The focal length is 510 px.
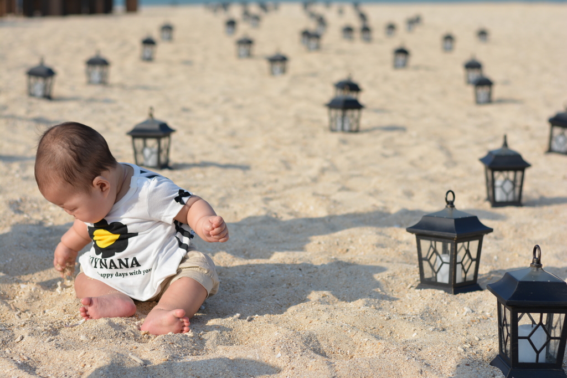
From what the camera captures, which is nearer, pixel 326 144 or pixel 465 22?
pixel 326 144

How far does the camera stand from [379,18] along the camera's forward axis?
2425 cm

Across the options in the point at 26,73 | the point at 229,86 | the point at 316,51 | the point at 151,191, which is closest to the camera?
the point at 151,191

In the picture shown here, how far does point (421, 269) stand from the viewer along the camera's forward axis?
8.80 ft

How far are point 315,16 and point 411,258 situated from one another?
19498 millimetres

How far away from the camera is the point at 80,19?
17.8m

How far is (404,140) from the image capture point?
6055 millimetres

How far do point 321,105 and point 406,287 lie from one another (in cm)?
528

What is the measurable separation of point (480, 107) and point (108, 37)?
31.5 feet

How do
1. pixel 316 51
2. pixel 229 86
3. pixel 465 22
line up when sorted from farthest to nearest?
pixel 465 22 → pixel 316 51 → pixel 229 86

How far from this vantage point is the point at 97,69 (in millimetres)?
8336

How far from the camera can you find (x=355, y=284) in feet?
8.94

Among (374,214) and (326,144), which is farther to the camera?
(326,144)

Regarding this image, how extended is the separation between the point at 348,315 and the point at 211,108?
5.37m

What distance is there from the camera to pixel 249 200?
4.04 meters

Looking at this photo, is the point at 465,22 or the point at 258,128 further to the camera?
the point at 465,22

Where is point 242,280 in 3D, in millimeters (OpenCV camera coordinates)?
(-221, 498, 2770)

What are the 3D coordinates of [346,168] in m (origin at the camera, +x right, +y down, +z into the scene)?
(0.62, -0.20, 5.00)

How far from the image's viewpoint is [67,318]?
226 centimetres

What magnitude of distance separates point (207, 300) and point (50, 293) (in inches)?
31.3

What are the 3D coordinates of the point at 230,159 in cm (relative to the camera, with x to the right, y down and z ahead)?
(-54, -30, 519)

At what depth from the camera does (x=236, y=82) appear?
909 cm

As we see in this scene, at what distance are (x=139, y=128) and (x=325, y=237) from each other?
2.16 meters
